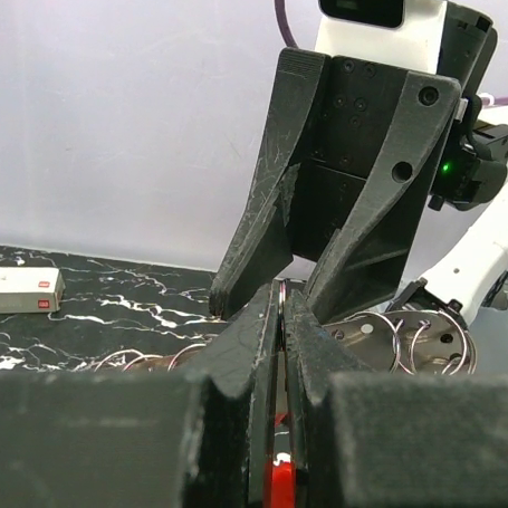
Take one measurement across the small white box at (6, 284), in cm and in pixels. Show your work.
True size ≈ 6.0 cm
Opposite edges: (6, 267), (7, 313)
Size in pixels = √((7 − 6)² + (313 − 267)²) = 46 px
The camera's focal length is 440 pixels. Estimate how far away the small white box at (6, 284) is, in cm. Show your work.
Depth = focal length × true size / size in pixels = 440 × 6.0 / 46 = 57.4 cm
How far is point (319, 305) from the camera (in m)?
0.157
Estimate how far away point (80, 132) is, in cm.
63.2
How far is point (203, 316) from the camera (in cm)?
61.0
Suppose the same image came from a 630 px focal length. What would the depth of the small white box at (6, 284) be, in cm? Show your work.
Depth = focal length × true size / size in pixels = 630 × 6.0 / 46 = 82.2 cm
